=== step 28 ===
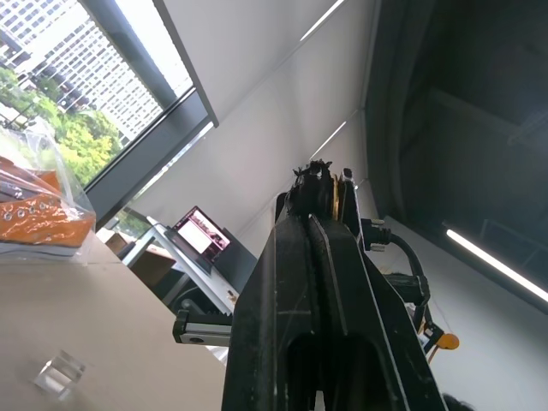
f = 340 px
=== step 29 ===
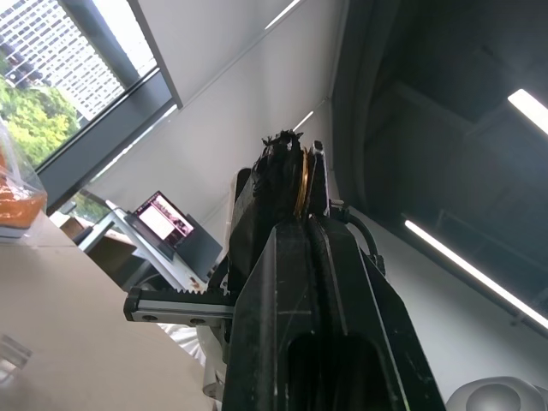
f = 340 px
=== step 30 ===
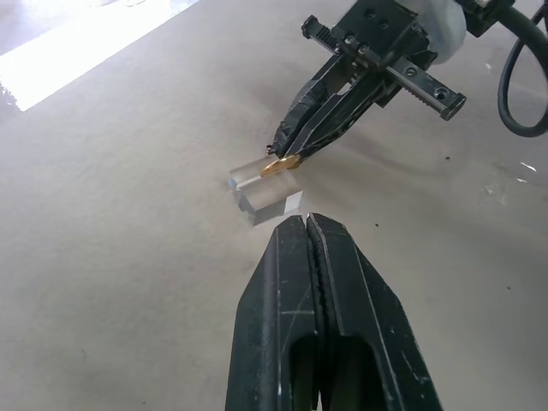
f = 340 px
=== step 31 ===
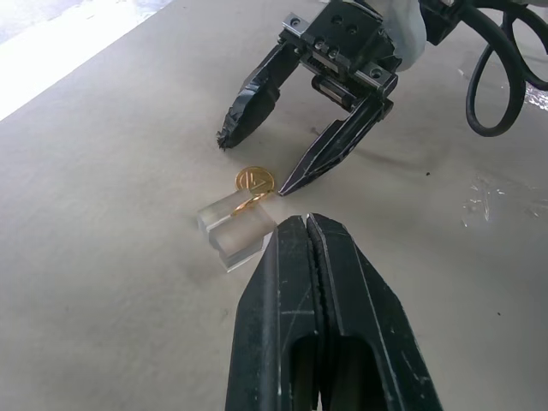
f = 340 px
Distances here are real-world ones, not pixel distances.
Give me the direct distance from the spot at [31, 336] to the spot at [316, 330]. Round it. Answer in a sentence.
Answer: The segment joining the spot at [31, 336] and the spot at [316, 330] has a length of 0.14 meters.
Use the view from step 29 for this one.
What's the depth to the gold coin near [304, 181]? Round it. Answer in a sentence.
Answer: Seen from the camera, the gold coin near [304, 181] lies at a depth of 0.10 meters.
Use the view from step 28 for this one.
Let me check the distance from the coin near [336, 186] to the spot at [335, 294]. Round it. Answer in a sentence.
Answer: The direct distance between the coin near [336, 186] and the spot at [335, 294] works out to 0.05 meters.
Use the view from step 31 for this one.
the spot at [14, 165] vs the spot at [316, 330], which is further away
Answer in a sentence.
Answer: Between the spot at [14, 165] and the spot at [316, 330], the greater distance from the camera belongs to the spot at [14, 165].
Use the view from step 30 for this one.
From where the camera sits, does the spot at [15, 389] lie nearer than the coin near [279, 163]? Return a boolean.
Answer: True
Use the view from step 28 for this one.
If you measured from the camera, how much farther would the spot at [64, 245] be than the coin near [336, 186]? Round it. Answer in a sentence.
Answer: The depth of the spot at [64, 245] exceeds that of the coin near [336, 186] by 0.39 meters.
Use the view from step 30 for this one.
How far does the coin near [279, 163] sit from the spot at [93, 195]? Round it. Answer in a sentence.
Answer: The direct distance between the spot at [93, 195] and the coin near [279, 163] works out to 0.10 meters.
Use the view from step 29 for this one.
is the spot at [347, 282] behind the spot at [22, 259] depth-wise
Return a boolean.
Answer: False
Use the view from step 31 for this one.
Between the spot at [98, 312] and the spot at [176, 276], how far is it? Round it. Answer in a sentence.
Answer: From the spot at [176, 276] to the spot at [98, 312] it is 0.04 meters.
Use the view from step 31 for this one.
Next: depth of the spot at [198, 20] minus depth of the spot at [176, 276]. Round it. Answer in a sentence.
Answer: The spot at [198, 20] sits deeper in the scene than the spot at [176, 276], by 0.12 meters.
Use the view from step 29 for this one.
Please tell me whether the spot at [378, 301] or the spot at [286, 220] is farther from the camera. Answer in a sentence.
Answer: Measured from the camera, the farther of the spot at [378, 301] and the spot at [286, 220] is the spot at [286, 220].
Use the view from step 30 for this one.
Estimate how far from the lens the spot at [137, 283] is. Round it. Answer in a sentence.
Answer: The spot at [137, 283] has a depth from the camera of 0.16 meters.
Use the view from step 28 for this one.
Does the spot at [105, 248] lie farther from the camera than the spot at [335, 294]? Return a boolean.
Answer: True
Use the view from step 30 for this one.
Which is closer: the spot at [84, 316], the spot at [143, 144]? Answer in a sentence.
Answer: Of the spot at [84, 316] and the spot at [143, 144], the shallower in depth is the spot at [84, 316].
